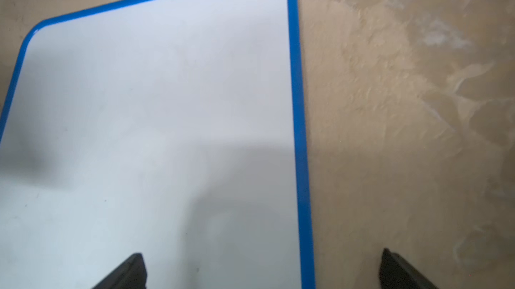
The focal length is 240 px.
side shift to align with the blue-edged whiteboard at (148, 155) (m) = 0.070 to the left
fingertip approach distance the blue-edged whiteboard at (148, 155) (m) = 0.058
